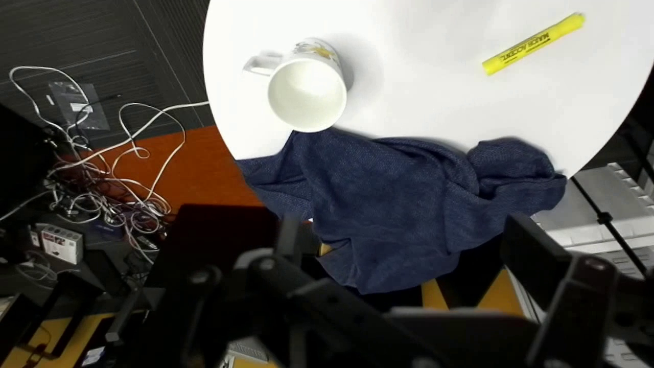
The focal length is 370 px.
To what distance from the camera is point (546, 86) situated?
0.513m

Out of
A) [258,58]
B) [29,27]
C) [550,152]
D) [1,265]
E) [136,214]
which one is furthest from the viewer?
[1,265]

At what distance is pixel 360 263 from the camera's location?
3.055ft

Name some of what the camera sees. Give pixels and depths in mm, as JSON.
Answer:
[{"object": "marker", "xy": [532, 44], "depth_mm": 461}, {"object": "mug", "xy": [307, 88], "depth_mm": 516}, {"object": "counter", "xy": [424, 92], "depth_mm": 523}]

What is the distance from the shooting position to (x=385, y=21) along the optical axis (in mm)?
461

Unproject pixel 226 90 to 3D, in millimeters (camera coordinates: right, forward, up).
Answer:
(-144, 524, 132)

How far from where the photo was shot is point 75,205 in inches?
62.16

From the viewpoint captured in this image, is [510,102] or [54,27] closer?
[510,102]

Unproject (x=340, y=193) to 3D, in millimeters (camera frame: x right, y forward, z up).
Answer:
(17, 600, -14)

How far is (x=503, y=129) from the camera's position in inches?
22.04

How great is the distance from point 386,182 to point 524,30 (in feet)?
0.875

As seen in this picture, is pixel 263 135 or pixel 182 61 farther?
pixel 182 61

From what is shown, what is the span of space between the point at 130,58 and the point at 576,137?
4.024 ft

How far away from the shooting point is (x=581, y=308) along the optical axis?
0.088 metres

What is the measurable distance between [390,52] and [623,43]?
29.1cm

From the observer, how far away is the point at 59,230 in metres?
1.703

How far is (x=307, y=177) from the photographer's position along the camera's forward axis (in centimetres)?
56.9

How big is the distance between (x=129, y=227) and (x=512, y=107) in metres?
1.628
